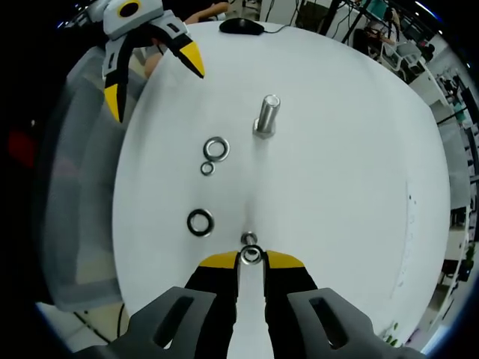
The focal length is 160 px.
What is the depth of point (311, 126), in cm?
22.0
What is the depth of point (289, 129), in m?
0.22
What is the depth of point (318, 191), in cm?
20.5
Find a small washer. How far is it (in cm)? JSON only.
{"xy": [215, 140], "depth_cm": 20.9}
